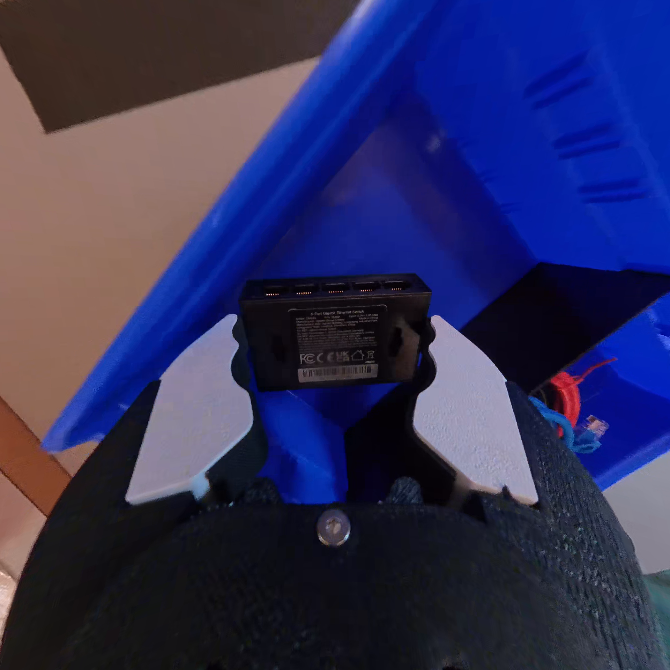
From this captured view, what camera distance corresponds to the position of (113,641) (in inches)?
1.49

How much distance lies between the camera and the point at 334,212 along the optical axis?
16.7 centimetres

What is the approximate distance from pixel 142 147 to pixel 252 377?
137mm

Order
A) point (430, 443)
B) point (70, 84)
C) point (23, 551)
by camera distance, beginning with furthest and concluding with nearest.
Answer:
1. point (23, 551)
2. point (70, 84)
3. point (430, 443)

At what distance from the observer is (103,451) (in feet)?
0.217

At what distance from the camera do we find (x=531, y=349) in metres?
0.145

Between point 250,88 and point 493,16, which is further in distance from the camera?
point 250,88

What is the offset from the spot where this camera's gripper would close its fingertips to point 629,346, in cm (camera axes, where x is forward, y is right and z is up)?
(3.4, 18.7, -1.6)

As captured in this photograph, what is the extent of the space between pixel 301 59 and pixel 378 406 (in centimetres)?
21.1

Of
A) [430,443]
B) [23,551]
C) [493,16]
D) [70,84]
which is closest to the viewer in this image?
[430,443]

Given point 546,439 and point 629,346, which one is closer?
point 546,439

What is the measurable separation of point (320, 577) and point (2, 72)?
0.241m

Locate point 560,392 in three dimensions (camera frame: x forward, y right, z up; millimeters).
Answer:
(195, 157, -40)

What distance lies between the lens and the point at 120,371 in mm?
93

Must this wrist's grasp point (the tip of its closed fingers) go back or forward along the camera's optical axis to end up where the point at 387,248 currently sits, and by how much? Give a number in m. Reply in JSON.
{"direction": "forward", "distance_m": 0.032}

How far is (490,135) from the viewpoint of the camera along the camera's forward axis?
5.14 inches

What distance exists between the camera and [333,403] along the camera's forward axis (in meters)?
0.216

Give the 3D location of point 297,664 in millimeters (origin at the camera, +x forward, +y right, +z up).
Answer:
(36, -5, -43)

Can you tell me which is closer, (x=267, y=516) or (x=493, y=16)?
(x=267, y=516)

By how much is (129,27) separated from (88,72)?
1.13 inches

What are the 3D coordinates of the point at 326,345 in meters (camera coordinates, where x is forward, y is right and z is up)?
(0.135, -0.004, -0.005)

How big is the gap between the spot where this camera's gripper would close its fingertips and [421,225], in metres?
0.084

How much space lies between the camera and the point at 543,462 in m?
0.065

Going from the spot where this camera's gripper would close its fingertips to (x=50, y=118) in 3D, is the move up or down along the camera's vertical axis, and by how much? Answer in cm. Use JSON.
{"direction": "up", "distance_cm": 9.9}

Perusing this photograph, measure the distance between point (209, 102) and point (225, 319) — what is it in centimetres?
11.6

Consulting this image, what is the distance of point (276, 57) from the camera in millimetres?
138
